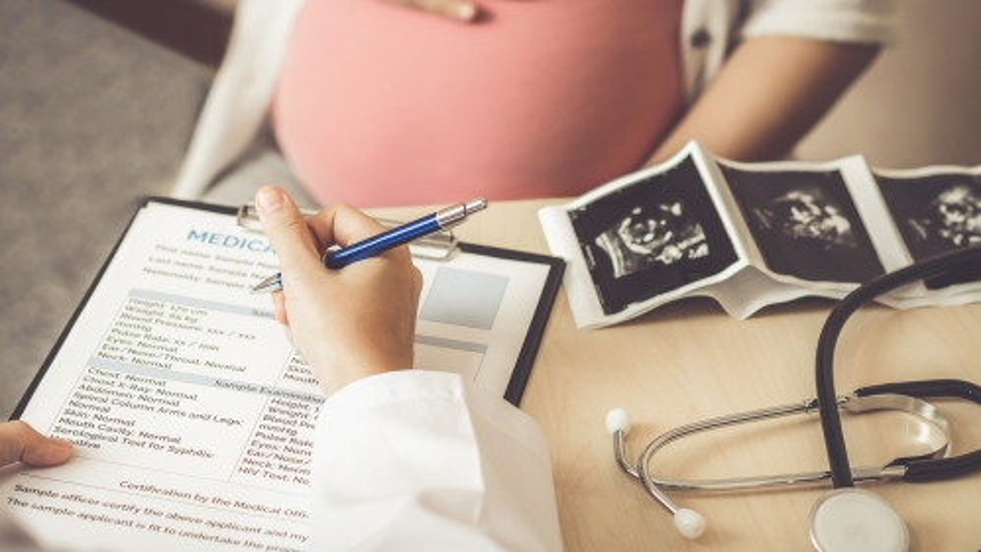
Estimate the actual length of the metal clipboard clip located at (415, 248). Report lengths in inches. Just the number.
4.5
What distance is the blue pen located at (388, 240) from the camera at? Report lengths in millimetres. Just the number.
527
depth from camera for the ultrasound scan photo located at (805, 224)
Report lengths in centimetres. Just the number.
60.4
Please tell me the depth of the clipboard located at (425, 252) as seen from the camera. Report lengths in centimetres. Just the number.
59.5
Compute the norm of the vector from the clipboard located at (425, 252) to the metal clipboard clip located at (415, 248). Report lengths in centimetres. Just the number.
0.5
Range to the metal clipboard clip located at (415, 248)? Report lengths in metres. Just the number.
0.596
